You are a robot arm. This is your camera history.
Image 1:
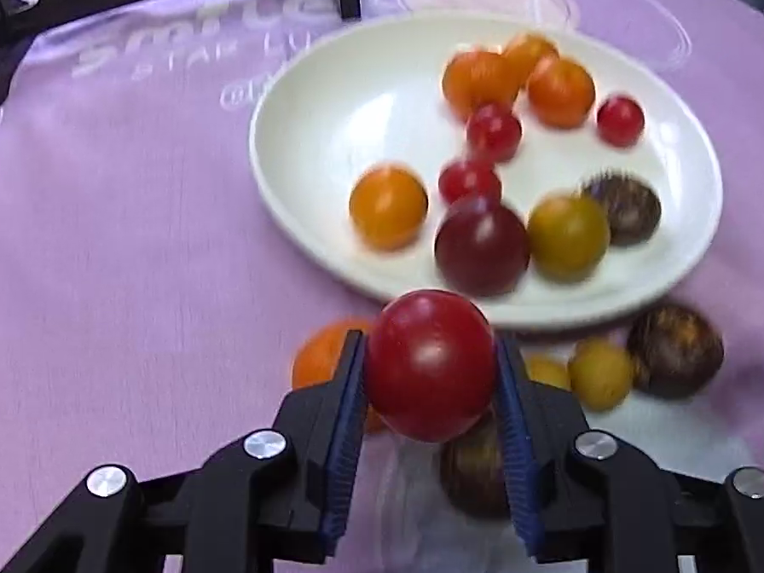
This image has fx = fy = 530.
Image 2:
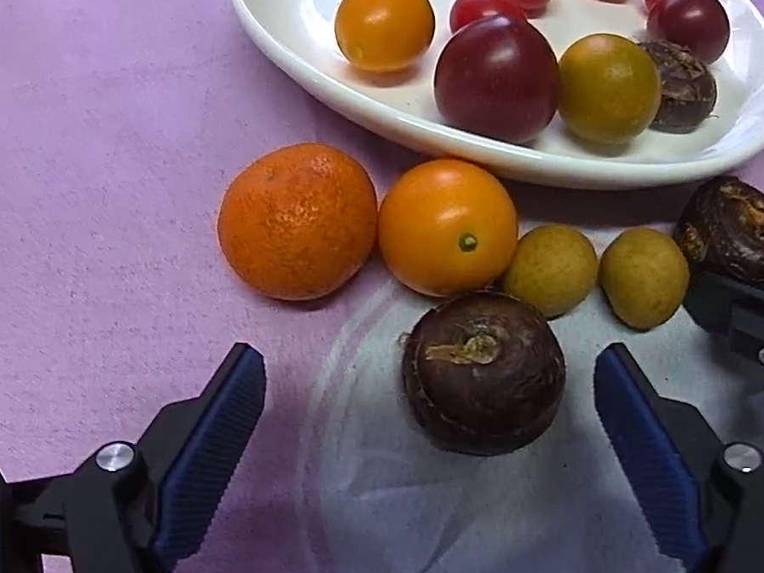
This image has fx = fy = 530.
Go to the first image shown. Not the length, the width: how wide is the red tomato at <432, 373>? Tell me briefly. Probably around 0.027 meters.
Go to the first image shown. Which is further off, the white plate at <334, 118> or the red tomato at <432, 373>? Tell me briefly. The white plate, by depth.
